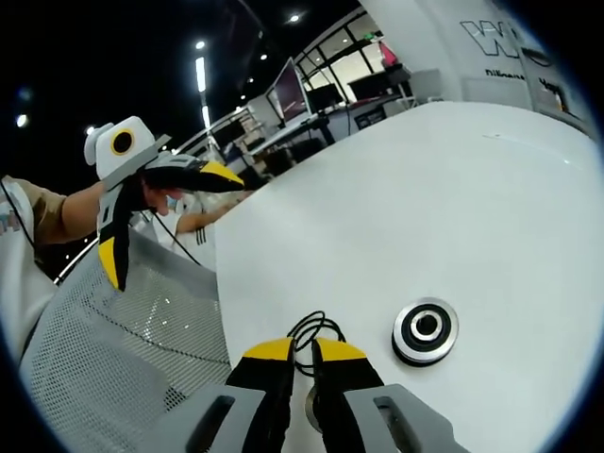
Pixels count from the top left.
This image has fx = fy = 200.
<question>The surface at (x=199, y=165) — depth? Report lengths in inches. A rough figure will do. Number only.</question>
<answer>7</answer>
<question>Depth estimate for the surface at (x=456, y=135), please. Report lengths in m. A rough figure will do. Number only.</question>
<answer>0.30</answer>
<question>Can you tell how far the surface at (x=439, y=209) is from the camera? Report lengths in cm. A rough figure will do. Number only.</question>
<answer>18</answer>
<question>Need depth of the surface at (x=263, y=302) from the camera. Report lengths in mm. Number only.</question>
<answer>200</answer>
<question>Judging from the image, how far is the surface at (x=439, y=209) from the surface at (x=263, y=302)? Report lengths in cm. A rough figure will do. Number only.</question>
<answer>22</answer>
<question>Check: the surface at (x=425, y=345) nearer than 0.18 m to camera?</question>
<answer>yes</answer>
